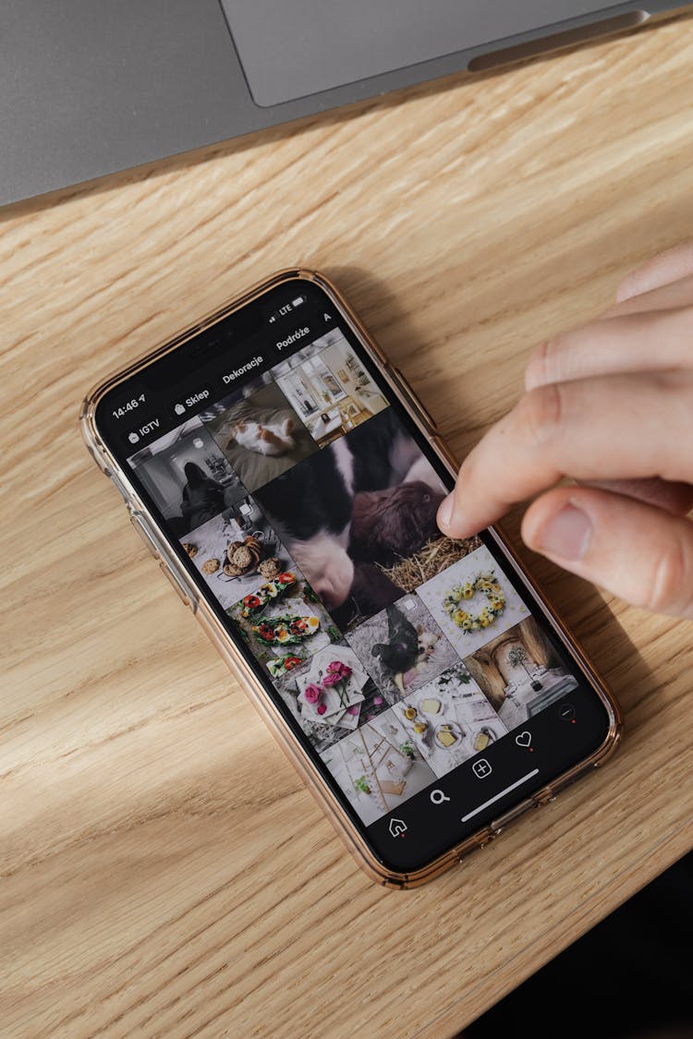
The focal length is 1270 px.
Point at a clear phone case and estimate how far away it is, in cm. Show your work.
Pixel: (238, 659)
Endpoints: (164, 344), (487, 839)
Size in pixels = √((487 − 164)² + (839 − 344)²) = 591 px
True size ≈ 14.5 cm
Depth = focal length × true size / size in pixels = 1270 × 14.5 / 591 = 31.2 cm
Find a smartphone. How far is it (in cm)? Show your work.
Pixel: (347, 578)
Endpoints: (185, 332), (509, 819)
Size in pixels = √((509 − 185)² + (819 − 332)²) = 585 px
True size ≈ 14.4 cm
Depth = focal length × true size / size in pixels = 1270 × 14.4 / 585 = 31.3 cm
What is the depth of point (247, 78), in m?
0.310
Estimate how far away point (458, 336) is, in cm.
32.6
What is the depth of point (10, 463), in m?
0.319
